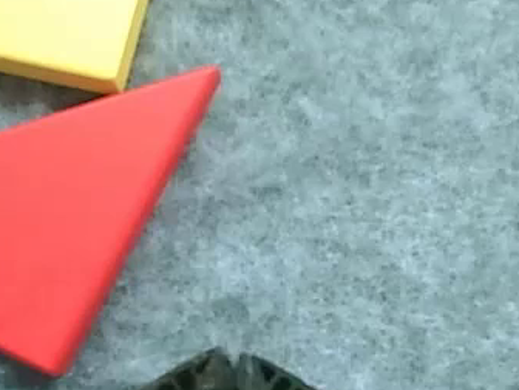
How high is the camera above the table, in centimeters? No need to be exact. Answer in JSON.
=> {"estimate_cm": 14}
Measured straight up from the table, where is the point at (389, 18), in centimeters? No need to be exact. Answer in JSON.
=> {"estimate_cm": 0}
